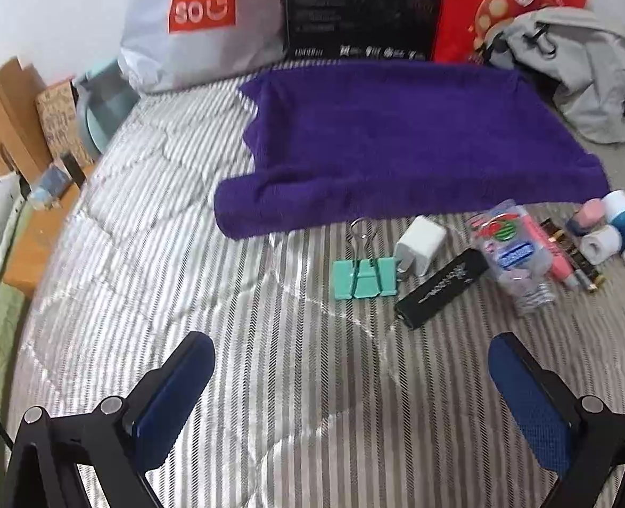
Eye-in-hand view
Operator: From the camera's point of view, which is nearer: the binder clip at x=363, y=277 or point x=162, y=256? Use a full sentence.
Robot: Depth-wise, of the binder clip at x=363, y=277 and point x=162, y=256, the nearer is the binder clip at x=363, y=277.
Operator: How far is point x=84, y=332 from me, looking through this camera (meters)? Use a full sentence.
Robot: From where the picture was taken, point x=84, y=332 is about 0.214 m away.
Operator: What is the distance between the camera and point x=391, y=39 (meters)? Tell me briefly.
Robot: Along the camera's viewing axis, point x=391, y=39 is 0.379 m out.
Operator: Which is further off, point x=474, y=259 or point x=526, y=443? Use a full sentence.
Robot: As for point x=474, y=259 and point x=526, y=443, the farther away is point x=474, y=259.
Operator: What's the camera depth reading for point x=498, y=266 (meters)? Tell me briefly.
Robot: Point x=498, y=266 has a depth from the camera of 0.195 m.
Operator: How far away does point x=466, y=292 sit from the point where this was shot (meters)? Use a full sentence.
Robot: In this image, the depth of point x=466, y=292 is roughly 0.212 m.
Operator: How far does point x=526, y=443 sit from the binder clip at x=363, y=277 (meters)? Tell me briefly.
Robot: The binder clip at x=363, y=277 and point x=526, y=443 are 0.159 m apart.
